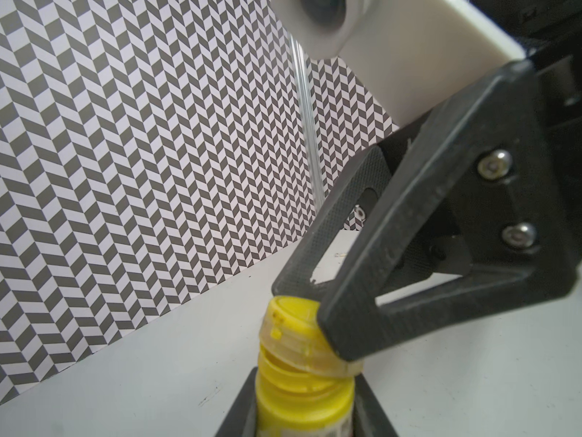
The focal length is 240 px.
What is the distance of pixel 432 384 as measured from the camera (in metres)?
0.262

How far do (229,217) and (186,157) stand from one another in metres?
0.173

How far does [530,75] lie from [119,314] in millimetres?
626

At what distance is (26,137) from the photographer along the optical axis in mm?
389

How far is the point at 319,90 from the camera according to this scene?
0.781 meters

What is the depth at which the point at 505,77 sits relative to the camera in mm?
67

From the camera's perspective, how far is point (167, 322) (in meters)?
0.478

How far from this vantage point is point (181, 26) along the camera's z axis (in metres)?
0.547

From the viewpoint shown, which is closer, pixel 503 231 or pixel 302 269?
pixel 503 231

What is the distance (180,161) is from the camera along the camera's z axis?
56.1 centimetres

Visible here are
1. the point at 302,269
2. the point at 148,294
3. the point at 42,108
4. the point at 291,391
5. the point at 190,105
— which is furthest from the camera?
the point at 190,105

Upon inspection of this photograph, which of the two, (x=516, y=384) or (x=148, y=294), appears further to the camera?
(x=148, y=294)

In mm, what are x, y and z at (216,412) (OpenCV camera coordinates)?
(-88, 215, 275)

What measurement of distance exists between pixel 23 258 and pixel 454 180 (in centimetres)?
57.4

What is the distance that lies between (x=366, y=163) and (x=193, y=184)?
541 mm

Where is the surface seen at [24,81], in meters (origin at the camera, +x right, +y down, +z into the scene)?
(-0.400, -0.191, 0.386)

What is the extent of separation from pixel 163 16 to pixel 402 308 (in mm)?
670

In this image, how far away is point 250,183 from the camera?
706mm

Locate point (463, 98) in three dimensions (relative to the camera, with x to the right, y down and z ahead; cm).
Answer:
(5.2, -3.4, 7.5)

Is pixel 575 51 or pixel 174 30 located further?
pixel 174 30

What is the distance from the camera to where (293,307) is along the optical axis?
73 mm

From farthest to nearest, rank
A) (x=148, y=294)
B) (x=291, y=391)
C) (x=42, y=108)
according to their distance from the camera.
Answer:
(x=148, y=294)
(x=42, y=108)
(x=291, y=391)

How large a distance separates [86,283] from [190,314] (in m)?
0.191
